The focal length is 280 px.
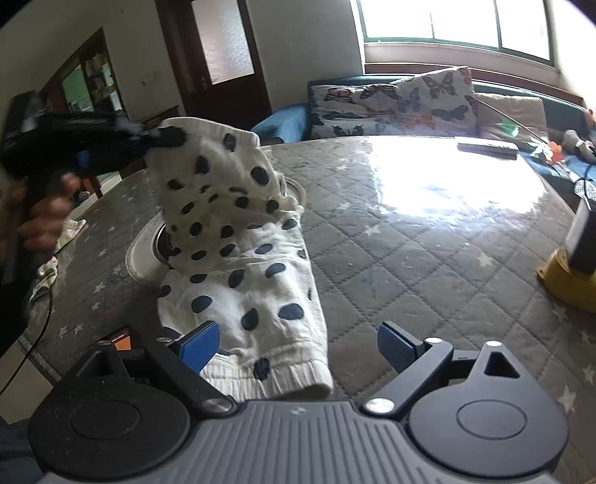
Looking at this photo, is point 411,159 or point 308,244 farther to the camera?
point 411,159

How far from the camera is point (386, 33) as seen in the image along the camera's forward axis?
1788mm

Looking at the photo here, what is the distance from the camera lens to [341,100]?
1.602m

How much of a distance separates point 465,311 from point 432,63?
221.4 cm

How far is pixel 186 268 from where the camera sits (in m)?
0.291

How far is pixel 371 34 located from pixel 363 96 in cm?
105.0

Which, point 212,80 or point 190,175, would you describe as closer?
point 190,175

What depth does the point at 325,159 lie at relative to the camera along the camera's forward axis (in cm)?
55.2

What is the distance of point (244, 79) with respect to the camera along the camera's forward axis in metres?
2.051

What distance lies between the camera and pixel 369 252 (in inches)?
12.10

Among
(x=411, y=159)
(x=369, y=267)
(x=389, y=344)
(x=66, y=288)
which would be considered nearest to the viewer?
(x=389, y=344)

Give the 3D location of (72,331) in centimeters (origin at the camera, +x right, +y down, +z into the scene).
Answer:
(-30.0, 9.7, 26.8)

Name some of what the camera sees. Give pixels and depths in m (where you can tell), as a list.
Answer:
- grey quilted table (428, 238): 0.309 m
- small cloth (48, 268)
- round recessed ring (149, 257)

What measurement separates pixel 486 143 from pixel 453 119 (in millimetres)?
1233

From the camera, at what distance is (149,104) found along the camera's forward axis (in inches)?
86.39

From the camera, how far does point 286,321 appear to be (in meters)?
0.200

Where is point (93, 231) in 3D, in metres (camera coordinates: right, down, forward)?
(-0.510, -0.068, 0.550)

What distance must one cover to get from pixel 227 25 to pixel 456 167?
2.576 meters
